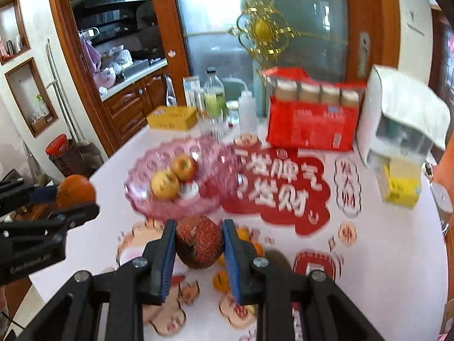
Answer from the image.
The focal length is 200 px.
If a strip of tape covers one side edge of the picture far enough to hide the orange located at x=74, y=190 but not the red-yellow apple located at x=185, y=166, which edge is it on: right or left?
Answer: left
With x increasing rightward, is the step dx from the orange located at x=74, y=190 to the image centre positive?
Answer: yes
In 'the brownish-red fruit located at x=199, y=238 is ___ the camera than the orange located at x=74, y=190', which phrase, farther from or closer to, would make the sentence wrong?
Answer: farther from
